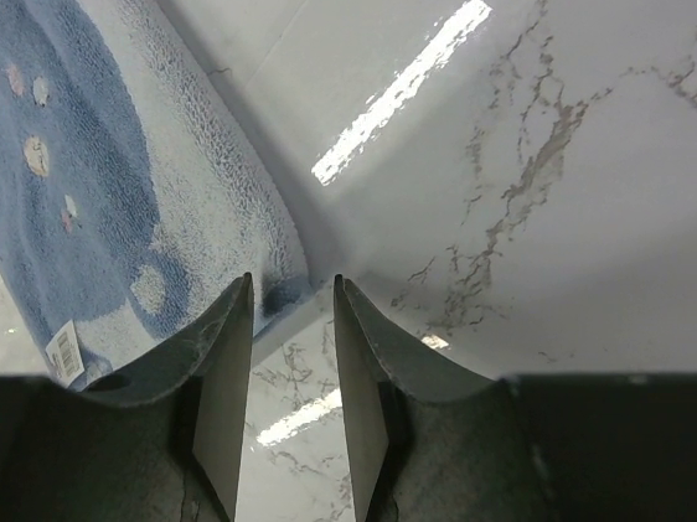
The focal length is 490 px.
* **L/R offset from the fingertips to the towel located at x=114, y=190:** Left by 3.0 inches.
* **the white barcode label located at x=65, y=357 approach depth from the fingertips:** 1.8 inches.
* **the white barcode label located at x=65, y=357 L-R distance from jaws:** Left by 5.3 inches.
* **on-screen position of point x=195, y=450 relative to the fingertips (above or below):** Below.
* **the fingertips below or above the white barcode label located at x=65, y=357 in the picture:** Above.
